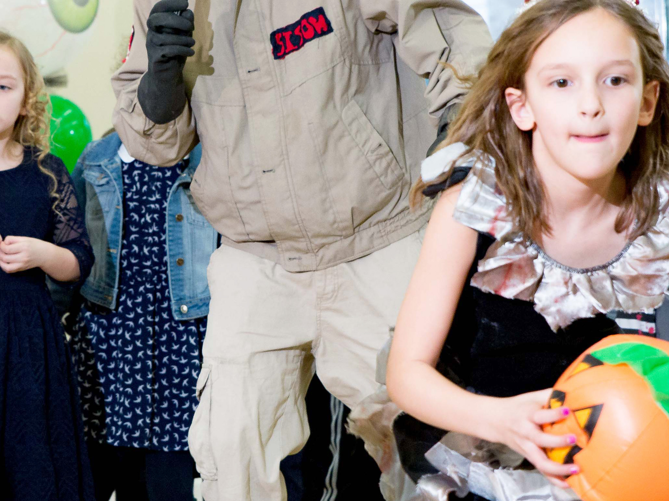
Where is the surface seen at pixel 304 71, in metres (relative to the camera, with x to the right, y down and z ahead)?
(-0.06, -0.35, 2.92)

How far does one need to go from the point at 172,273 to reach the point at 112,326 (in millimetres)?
197

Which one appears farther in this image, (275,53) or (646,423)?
(275,53)

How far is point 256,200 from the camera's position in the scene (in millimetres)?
2932

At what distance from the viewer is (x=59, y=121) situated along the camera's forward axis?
4.22 meters

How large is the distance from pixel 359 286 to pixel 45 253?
675mm

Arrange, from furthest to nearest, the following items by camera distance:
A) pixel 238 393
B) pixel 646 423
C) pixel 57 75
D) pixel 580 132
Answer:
pixel 57 75 → pixel 238 393 → pixel 580 132 → pixel 646 423

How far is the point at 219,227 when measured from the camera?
3.04 metres

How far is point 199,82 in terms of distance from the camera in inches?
118

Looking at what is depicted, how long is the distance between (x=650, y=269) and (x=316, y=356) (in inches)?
47.5

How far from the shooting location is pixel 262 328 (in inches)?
115

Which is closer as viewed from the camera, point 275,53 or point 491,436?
point 491,436

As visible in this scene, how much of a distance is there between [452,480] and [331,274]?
119 cm

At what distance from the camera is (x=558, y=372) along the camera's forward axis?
1.87 metres

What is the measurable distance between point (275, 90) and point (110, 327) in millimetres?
744

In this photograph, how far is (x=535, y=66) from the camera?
1.83 m

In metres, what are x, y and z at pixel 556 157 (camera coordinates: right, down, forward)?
(0.26, -0.11, 1.79)

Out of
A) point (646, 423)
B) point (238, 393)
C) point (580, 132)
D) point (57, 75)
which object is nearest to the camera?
point (646, 423)

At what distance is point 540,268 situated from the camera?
1.84 meters

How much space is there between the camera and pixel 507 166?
1873mm

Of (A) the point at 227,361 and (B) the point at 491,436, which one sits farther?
(A) the point at 227,361

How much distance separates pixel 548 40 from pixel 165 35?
1132mm

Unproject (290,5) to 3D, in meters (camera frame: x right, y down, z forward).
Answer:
(-0.09, -0.48, 2.94)
